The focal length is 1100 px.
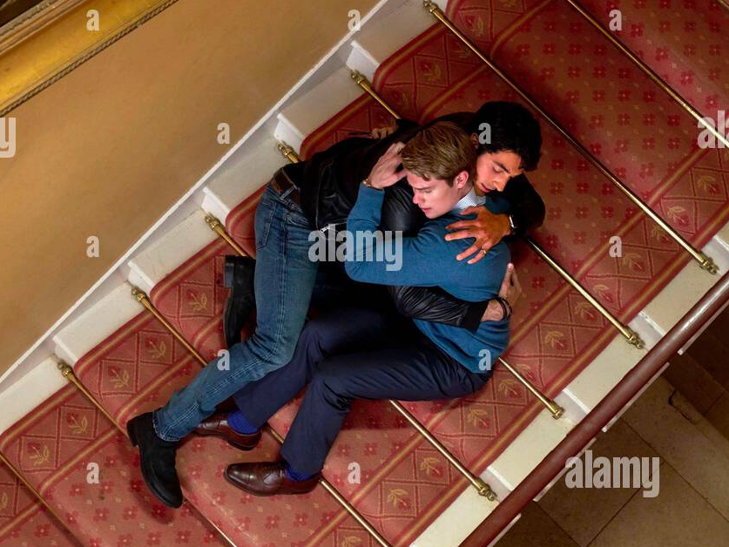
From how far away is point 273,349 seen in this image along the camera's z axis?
3.61 metres

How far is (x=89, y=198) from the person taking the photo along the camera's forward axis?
364 cm

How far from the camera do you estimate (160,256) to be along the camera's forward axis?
4.17 meters

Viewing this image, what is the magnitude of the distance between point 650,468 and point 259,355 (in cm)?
257

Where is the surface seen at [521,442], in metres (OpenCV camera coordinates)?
(0.55, 0.60, 3.90)

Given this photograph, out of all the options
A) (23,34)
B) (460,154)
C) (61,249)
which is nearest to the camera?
(23,34)

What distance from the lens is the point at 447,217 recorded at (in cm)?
336

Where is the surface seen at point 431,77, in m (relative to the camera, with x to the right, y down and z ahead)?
(0.25, -0.73, 4.14)

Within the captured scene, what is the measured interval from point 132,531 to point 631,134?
2309 mm

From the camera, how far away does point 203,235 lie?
13.8 feet

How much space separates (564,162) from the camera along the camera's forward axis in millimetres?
4055

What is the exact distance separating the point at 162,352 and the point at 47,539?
0.79 metres

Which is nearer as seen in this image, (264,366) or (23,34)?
(23,34)

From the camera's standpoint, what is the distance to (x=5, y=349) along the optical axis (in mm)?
3912

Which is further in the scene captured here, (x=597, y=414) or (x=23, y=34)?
(x=597, y=414)

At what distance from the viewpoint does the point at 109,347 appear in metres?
4.11

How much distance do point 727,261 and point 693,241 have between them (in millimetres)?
154

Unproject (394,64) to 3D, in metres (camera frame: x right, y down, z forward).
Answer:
(0.11, -0.79, 4.17)

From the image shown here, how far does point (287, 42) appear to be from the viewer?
4000 mm

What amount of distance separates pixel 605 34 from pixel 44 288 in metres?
2.24

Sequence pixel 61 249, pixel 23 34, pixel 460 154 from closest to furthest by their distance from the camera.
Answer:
pixel 23 34 → pixel 460 154 → pixel 61 249

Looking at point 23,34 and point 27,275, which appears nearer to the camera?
point 23,34

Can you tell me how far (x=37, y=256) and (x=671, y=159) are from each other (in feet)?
7.42
